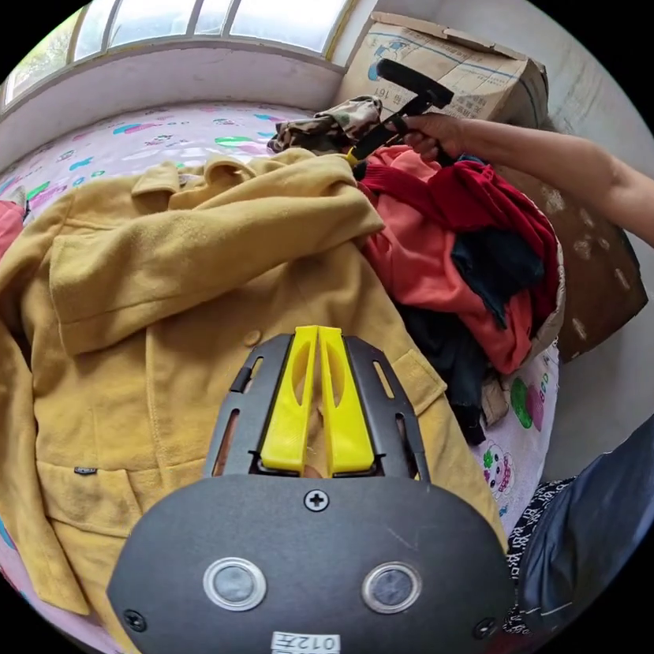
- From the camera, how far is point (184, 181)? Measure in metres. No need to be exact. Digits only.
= 0.30
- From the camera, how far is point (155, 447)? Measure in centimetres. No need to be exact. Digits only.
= 13
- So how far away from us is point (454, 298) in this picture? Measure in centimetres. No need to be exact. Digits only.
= 28
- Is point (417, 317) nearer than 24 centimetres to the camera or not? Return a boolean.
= false
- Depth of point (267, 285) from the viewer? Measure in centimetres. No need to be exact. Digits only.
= 24
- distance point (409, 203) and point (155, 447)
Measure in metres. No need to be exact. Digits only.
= 0.44
